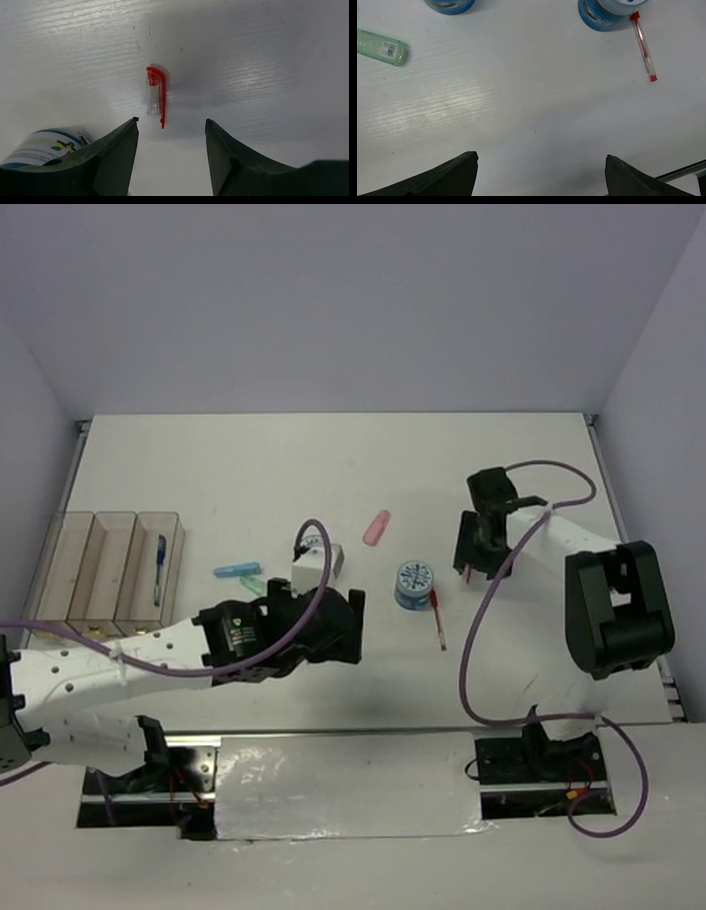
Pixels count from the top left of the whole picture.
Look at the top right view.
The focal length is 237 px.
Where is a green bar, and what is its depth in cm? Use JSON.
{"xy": [381, 47], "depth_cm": 24.3}
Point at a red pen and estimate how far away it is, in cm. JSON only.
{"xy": [643, 47], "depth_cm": 31.0}
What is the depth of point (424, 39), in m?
0.26
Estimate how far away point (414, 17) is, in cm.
25.8
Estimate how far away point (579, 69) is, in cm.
29.8
